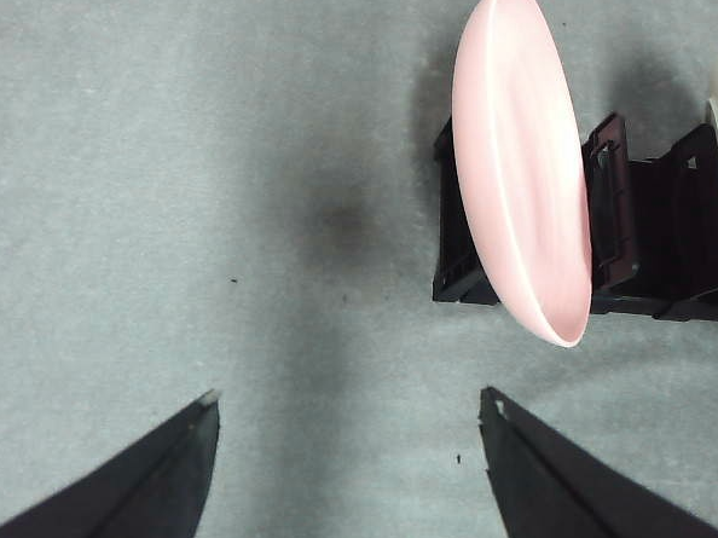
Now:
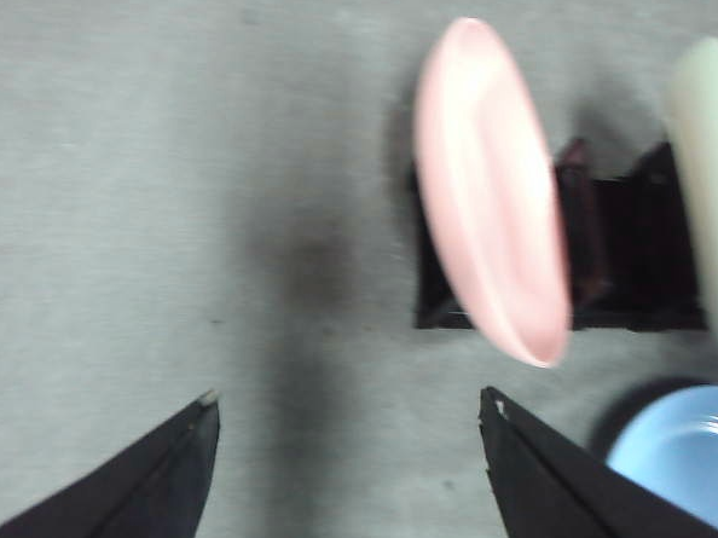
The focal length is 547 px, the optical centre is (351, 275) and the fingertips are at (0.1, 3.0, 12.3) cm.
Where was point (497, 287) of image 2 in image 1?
[525, 264]
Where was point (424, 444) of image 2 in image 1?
[436, 416]
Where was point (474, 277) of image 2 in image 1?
[504, 253]
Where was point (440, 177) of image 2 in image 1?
[475, 141]
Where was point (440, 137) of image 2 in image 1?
[477, 100]
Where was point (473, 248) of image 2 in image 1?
[505, 223]
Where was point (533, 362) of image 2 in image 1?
[556, 341]
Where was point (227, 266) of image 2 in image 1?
[247, 225]
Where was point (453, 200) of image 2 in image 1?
[488, 166]
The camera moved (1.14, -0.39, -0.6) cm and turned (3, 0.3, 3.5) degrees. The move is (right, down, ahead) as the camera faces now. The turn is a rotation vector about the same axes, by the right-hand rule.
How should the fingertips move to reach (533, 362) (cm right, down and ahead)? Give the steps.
Same point in image 1: (556, 341)
Lens distortion: small
With the camera's turn undone = (556, 341) rotated by (-3, -0.3, -3.5) degrees = (559, 357)
Parallax in x = 559 − 533 = 26 px
Pixels from centre = 559 − 351 = 208 px
Depth = (focal length × move right − pixels from centre × move ahead) / parallax = (547 × 1.14 − 208 × (-0.6)) / 26 = (623.58 − (-124.8)) / 26 = 748.38 / 26 = 28.8 cm
Right of the camera = (x − centre x) × depth / focal length = (533 − 351) × 28.8 / 547 = 9.6 cm
Down from the camera = (y − centre y) × depth / focal length = (362 − 275) × 28.8 / 547 = 4.6 cm
From the fingertips = (right, down, depth) − fingertips = (9.6, 4.6, 28.8) − (0.1, 3.0, 12.3) = (9.5, 1.6, 16.5) cm
Between the fingers? no
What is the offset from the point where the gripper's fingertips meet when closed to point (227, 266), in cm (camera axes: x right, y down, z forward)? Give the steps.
Same point in image 1: (247, 225)
Lens distortion: small
With the camera's turn undone = (247, 225) rotated by (-3, -0.3, -3.5) degrees = (242, 260)
Parallax in x = 242 − 227 = 15 px
Pixels from centre = 242 − 351 = -109 px
Depth = (focal length × move right − pixels from centre × move ahead) / parallax = (547 × 1.14 − (-109) × (-0.6)) / 15 = (623.58 − 65.4) / 15 = 558.18 / 15 = 37.2 cm
Right of the camera = (x − centre x) × depth / focal length = (227 − 351) × 37.2 / 547 = -8.4 cm
Down from the camera = (y − centre y) × depth / focal length = (266 − 275) × 37.2 / 547 = -0.6 cm
From the fingertips = (right, down, depth) − fingertips = (-8.4, -0.6, 37.2) − (0.1, 3.0, 12.3) = (-8.5, -3.6, 24.9) cm
Between the fingers? no
